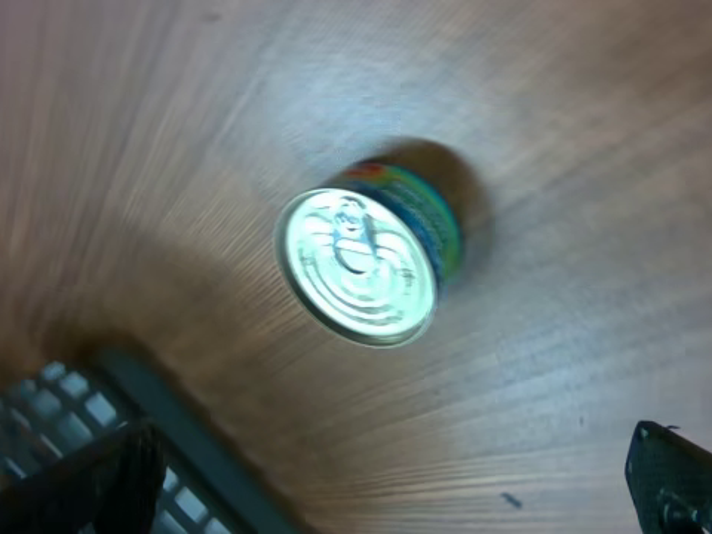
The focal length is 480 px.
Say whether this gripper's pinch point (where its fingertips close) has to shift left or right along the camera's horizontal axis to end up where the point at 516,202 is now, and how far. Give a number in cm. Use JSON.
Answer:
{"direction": "right", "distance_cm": 5.4}

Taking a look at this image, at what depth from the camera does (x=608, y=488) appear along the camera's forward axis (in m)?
0.230

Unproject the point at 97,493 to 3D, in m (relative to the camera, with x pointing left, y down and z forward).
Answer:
(0.040, 0.035, 0.078)

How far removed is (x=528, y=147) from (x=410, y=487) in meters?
0.244

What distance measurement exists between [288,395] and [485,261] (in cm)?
19.3

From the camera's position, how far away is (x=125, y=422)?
39.4 cm

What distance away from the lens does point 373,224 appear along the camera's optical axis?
7.08 inches

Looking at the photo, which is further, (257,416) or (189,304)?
(257,416)

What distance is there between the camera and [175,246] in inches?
12.44

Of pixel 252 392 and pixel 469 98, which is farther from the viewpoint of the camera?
pixel 252 392

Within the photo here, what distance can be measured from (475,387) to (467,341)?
1.16 inches

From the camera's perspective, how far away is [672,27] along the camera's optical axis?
129 millimetres

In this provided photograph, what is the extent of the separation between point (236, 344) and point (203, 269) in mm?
60

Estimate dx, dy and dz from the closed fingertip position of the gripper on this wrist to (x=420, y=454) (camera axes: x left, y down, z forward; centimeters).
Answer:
(-3.3, 8.1, 20.0)

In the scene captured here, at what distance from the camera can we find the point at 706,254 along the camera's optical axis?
0.504 ft

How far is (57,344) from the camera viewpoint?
518 mm

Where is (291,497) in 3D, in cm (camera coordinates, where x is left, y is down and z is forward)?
(5.5, 19.9, 42.1)

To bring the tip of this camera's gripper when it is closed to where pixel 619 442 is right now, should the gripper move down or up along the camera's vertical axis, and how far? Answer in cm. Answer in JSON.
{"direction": "down", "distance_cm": 4.7}

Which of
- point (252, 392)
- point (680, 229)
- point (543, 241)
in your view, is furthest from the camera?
point (252, 392)

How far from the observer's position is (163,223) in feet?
1.014

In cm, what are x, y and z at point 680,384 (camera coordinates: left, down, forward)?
(-13.1, 4.8, 18.2)

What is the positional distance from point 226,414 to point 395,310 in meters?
0.258

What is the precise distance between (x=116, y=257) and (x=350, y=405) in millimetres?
202

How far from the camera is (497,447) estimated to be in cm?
25.5

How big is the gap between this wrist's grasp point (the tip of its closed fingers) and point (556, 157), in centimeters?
11.9

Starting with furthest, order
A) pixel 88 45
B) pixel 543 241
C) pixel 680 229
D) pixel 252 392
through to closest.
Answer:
1. pixel 252 392
2. pixel 88 45
3. pixel 543 241
4. pixel 680 229

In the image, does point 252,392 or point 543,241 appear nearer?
point 543,241
